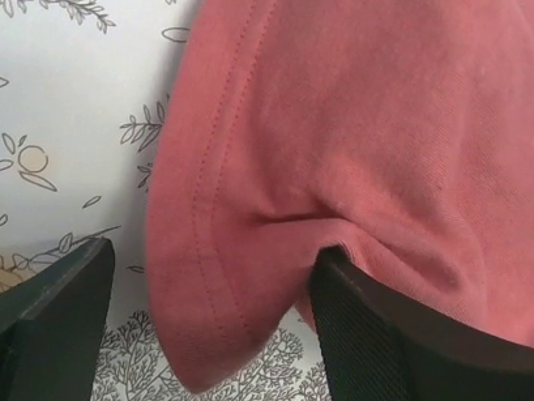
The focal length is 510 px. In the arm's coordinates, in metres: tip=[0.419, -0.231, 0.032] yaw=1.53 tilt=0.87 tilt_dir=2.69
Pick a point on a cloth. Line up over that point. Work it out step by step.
Cloth: pixel (384, 101)
Going straight down, the gripper lands at: (205, 253)
Error right in the image ≈ 0.032 m
Error up in the image ≈ 0.043 m
Image right, in the arm's axes = (cos(yaw), sin(yaw)) = (cos(1.53), sin(1.53)) = (0.041, 0.999)
Image up, in the arm's axes = (-sin(yaw), cos(yaw)) = (-0.999, 0.041)
Move = error right · image right + error up · image up = 0.032 · (0.041, 0.999) + 0.043 · (-0.999, 0.041) = (-0.042, 0.034) m
Target = tip + move = (0.419, -0.231) + (-0.042, 0.034) = (0.377, -0.197) m
Distance to move = √((-0.042)² + 0.034²) = 0.054 m
Lined up before the move (within 0.02 m)? 0.054 ≥ 0.02, so no
